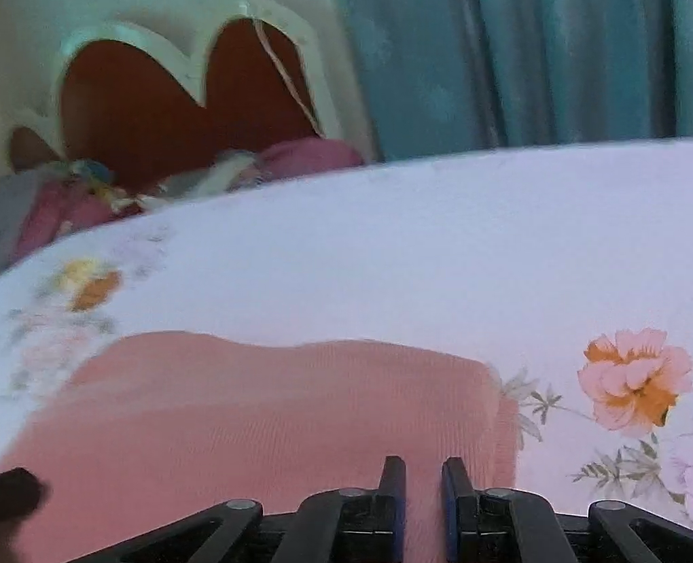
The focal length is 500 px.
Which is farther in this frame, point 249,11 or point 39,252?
point 249,11

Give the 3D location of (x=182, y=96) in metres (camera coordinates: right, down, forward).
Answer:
(-0.493, -0.549, 1.374)

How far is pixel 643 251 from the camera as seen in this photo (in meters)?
0.27

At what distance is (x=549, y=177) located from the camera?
1.209 feet

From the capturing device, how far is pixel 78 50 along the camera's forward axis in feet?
4.48

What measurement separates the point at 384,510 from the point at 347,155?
51.24 inches

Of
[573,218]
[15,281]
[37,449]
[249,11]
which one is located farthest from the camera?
[249,11]

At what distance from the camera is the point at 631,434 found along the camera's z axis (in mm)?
172

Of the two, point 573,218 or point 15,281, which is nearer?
point 573,218

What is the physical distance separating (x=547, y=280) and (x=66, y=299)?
1.427 ft

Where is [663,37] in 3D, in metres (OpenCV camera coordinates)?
(0.685, -0.590, 0.889)

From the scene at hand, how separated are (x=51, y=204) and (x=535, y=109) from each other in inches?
53.09

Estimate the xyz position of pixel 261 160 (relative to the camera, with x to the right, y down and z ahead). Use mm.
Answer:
(-236, -329, 1341)

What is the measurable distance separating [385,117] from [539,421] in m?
1.15

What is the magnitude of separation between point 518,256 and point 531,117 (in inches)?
38.33

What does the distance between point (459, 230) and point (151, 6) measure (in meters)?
1.41

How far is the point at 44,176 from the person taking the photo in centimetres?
136.1

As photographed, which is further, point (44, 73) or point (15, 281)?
point (44, 73)

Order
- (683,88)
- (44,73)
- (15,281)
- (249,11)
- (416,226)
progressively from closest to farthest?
(416,226) → (15,281) → (683,88) → (249,11) → (44,73)

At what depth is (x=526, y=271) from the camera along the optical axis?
0.28m

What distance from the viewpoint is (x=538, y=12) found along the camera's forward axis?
991 millimetres

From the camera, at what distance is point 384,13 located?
1.08 metres

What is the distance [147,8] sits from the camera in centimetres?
128.3
